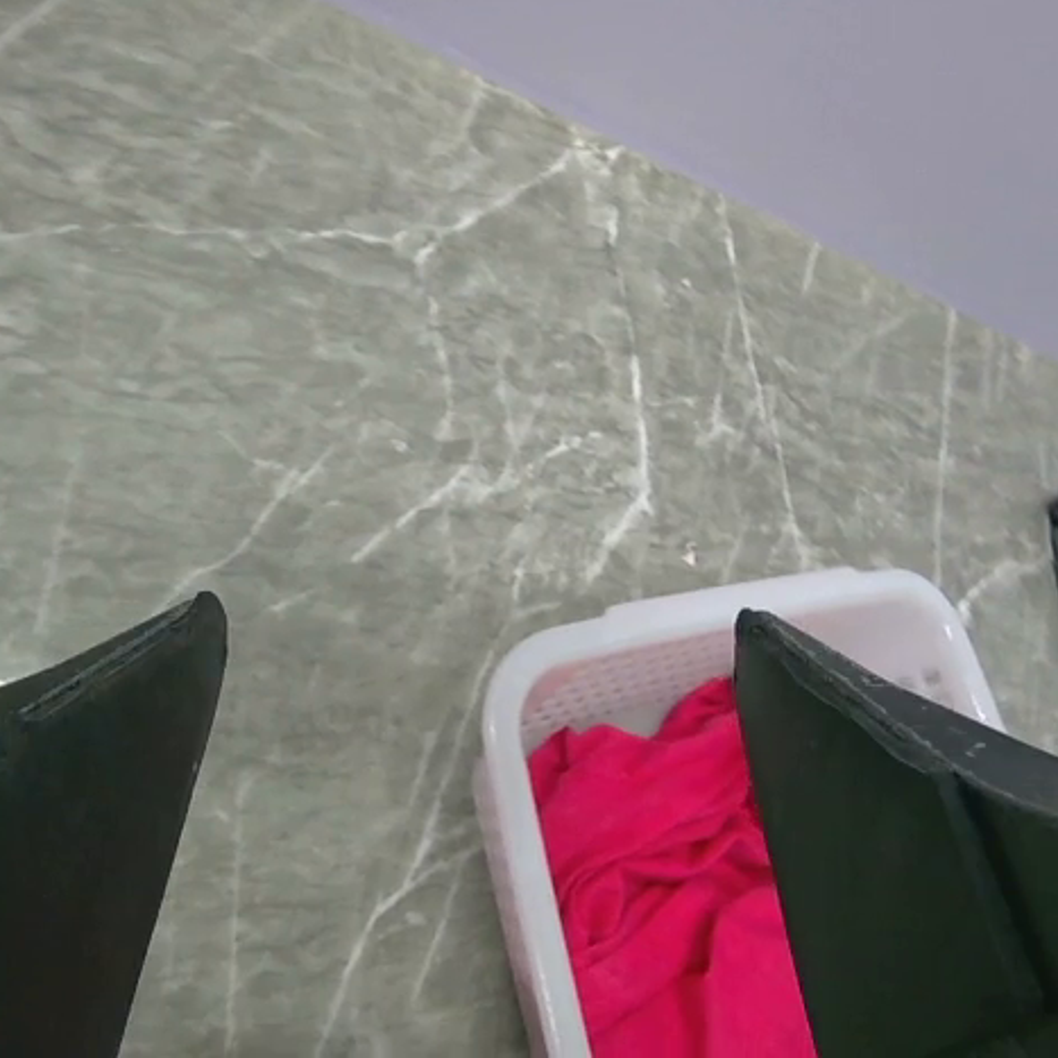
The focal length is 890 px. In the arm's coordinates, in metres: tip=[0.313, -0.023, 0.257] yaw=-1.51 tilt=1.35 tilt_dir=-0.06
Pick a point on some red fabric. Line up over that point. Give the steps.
Red fabric: pixel (646, 818)
Spot straight below the gripper: (209, 798)
Gap right in the picture: about 0.172 m
Gap up in the picture: about 0.000 m
Picture right, in the arm's axes = (cos(yaw), sin(yaw)) = (cos(-1.51), sin(-1.51)) = (0.061, -0.998)
Picture up, in the arm's axes = (-sin(yaw), cos(yaw)) = (0.998, 0.061)
Move = gap right * picture right + gap up * picture up = 0.172 * (0.061, -0.998) + 0.000 * (0.998, 0.061) = (0.010, -0.172) m
New position = tip + move = (0.313, -0.023) + (0.010, -0.172) = (0.323, -0.195) m
Distance to move = sqrt(0.010^2 + (-0.172)^2) = 0.172 m
Lined up before moving (within 0.02 m)? 0.172 >= 0.02, so no
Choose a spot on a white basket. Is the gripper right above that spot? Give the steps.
White basket: pixel (617, 667)
Spot straight below the gripper: (209, 798)
Gap right in the picture: about 0.135 m
Gap up in the picture: about 0.051 m
Picture right, in the arm's axes = (cos(yaw), sin(yaw)) = (cos(-1.51), sin(-1.51)) = (0.061, -0.998)
Picture up, in the arm's axes = (-sin(yaw), cos(yaw)) = (0.998, 0.061)
Move = gap right * picture right + gap up * picture up = 0.135 * (0.061, -0.998) + 0.051 * (0.998, 0.061) = (0.059, -0.132) m
New position = tip + move = (0.313, -0.023) + (0.059, -0.132) = (0.372, -0.155) m
Distance to move = sqrt(0.059^2 + (-0.132)^2) = 0.145 m
Lined up (within 0.02 m)? 0.145 >= 0.02, so no
